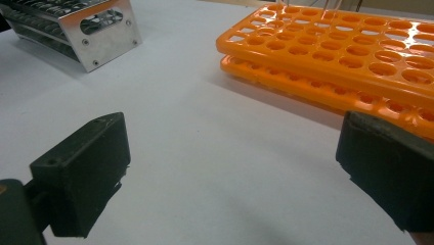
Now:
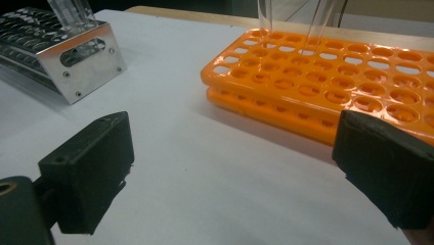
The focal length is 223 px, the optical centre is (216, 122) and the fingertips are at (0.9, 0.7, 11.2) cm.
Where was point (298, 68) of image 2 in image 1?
[313, 38]
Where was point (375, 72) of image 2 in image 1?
[391, 42]
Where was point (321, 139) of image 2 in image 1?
[333, 106]
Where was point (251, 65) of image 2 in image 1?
[266, 35]
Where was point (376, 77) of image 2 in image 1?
[392, 46]
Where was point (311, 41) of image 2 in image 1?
[327, 14]
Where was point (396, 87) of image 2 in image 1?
[412, 54]
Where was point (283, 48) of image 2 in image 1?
[298, 21]
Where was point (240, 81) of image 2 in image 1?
[255, 48]
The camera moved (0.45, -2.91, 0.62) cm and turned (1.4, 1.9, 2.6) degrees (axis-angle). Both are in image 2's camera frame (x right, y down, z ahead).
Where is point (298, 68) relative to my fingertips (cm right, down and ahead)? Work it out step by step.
In image 1: (313, 38)
Lens distortion: small
Corrected for the turn = (313, 38) rotated by (-1.4, -1.9, -2.6) degrees = (300, 41)
Parallax in y = 41 − 68 = -27 px
Pixels from centre = 41 − 122 = -81 px
Depth = (focal length × move down − pixels from centre × move ahead) / parallax = (223 × (-2.91) − (-81) × 0.62) / (-27) = (-648.93 − (-50.22)) / (-27) = -598.71 / (-27) = 22.2 cm
Right of the camera = (x − centre x) × depth / focal length = (298 − 216) × 22.2 / 223 = 8.2 cm
Down from the camera = (y − centre y) × depth / focal length = (68 − 122) × 22.2 / 223 = -5.4 cm
From the fingertips = (right, down, depth) − fingertips = (8.2, -5.4, 22.2) − (0.9, 0.7, 11.2) = (7.3, -6.1, 11.0) cm
Between the fingers? no
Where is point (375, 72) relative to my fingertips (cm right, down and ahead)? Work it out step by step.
In image 1: (391, 42)
Lens distortion: small
Corrected for the turn = (391, 42) rotated by (-1.4, -1.9, -2.6) degrees = (374, 43)
Parallax in y = 43 − 72 = -29 px
Pixels from centre = 43 − 122 = -79 px
Depth = (focal length × move down − pixels from centre × move ahead) / parallax = (223 × (-2.91) − (-79) × 0.62) / (-29) = (-648.93 − (-48.98)) / (-29) = -599.95 / (-29) = 20.7 cm
Right of the camera = (x − centre x) × depth / focal length = (375 − 216) × 20.7 / 223 = 14.8 cm
Down from the camera = (y − centre y) × depth / focal length = (72 − 122) × 20.7 / 223 = -4.6 cm
From the fingertips = (right, down, depth) − fingertips = (14.8, -4.6, 20.7) − (0.9, 0.7, 11.2) = (13.9, -5.3, 9.5) cm
Between the fingers? no
